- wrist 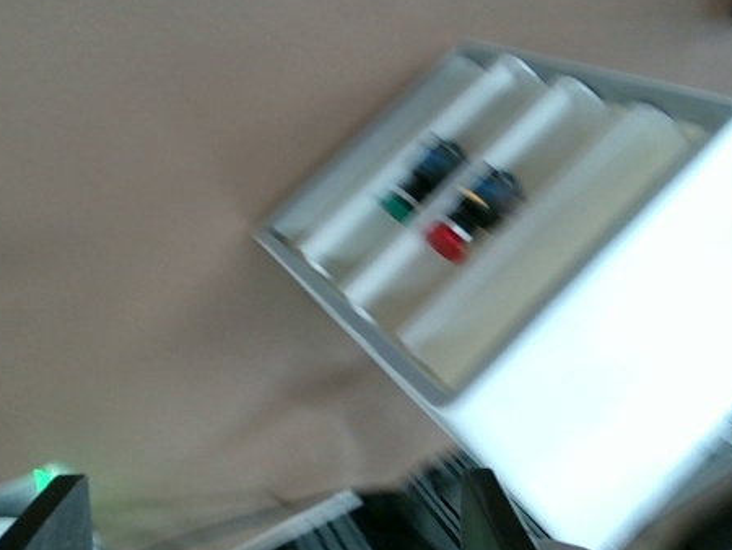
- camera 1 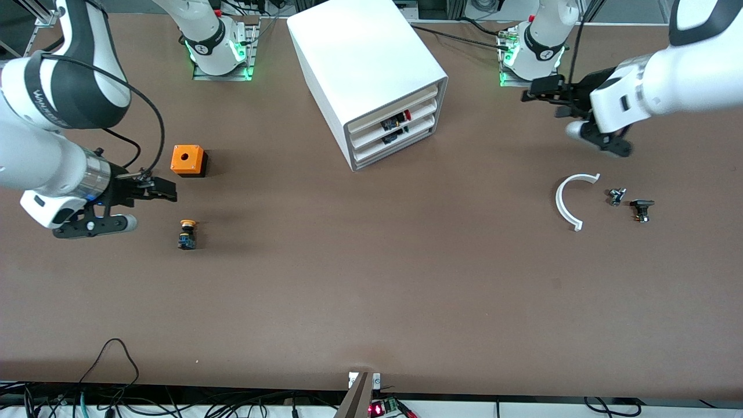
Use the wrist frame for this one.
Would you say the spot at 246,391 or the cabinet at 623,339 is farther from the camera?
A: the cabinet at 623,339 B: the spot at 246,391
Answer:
B: the spot at 246,391
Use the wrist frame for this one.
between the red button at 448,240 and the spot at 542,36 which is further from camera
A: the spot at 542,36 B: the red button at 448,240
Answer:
A: the spot at 542,36
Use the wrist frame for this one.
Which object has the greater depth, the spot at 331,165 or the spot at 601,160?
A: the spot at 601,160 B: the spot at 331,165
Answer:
B: the spot at 331,165
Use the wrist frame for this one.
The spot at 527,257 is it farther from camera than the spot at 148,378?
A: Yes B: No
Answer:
B: No
